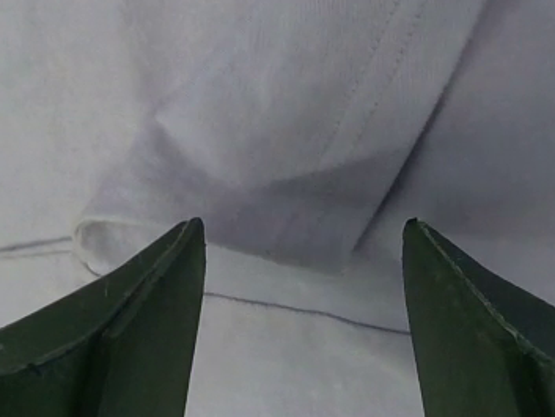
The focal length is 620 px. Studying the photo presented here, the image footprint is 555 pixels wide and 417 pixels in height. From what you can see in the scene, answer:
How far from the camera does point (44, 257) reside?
218 millimetres

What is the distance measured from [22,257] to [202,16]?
0.114 m

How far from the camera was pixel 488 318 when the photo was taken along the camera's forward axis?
0.087 m

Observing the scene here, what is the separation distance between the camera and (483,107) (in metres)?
0.147

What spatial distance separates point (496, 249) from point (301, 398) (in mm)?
84

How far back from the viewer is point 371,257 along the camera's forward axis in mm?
175

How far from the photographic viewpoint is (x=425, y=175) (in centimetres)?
15.9

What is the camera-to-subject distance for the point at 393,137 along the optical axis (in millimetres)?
158

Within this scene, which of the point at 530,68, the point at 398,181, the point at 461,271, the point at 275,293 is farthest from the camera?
the point at 275,293

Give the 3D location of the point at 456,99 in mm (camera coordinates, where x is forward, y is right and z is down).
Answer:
(148, 44, -27)

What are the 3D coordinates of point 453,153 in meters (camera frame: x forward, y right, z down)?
(0.154, 0.045, -0.014)

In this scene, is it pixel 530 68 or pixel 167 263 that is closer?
pixel 167 263

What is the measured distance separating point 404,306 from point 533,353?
109 mm

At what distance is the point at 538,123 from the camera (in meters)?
0.144

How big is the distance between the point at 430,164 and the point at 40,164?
12.3 centimetres

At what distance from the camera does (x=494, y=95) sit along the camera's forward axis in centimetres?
14.5

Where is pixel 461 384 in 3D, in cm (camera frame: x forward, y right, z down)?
(9.6, 2.8, 2.7)

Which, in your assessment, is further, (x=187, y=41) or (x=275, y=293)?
(x=275, y=293)

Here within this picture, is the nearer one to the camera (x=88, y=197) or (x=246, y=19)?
(x=246, y=19)

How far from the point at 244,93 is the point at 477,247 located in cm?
7.4

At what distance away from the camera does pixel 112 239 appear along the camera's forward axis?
7.85 inches

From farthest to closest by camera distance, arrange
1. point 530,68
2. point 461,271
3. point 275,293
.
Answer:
point 275,293
point 530,68
point 461,271

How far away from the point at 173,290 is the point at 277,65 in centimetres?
7.0
